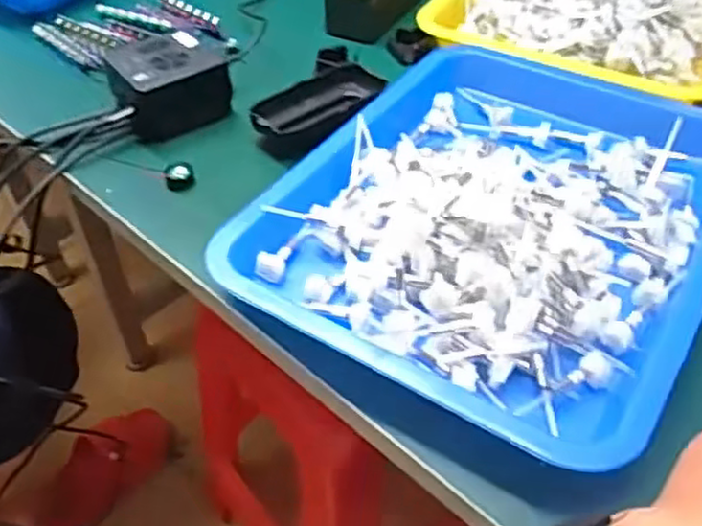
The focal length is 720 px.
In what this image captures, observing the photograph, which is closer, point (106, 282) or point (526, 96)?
point (526, 96)

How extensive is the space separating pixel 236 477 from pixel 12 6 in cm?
61.2

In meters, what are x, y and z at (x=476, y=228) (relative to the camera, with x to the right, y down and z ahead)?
(0.073, -0.020, 0.419)

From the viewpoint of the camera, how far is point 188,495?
1378mm

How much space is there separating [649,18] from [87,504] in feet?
3.214

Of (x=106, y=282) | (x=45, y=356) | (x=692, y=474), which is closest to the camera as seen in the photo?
(x=692, y=474)

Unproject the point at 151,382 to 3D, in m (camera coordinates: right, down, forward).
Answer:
(-0.385, 0.231, 1.376)

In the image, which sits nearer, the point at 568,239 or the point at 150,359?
the point at 568,239

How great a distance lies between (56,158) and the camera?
1.769 ft

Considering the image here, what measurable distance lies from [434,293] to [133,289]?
933 millimetres

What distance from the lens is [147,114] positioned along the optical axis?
0.561 meters

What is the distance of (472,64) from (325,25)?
0.573 ft

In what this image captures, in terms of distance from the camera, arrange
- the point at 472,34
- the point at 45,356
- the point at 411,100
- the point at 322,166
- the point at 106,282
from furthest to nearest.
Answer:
1. the point at 106,282
2. the point at 45,356
3. the point at 472,34
4. the point at 411,100
5. the point at 322,166

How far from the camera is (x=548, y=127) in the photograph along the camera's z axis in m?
0.529

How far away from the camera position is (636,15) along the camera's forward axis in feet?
1.992

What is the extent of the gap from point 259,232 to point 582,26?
0.338m

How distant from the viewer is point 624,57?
581 millimetres

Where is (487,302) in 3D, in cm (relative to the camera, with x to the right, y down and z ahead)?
(7.5, 2.1, 39.3)

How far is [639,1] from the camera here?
62.2 cm

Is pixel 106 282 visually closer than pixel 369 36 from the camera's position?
No

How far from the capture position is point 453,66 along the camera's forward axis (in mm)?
583

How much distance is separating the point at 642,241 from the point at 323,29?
0.389 meters

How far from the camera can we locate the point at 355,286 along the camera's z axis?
42.4 centimetres
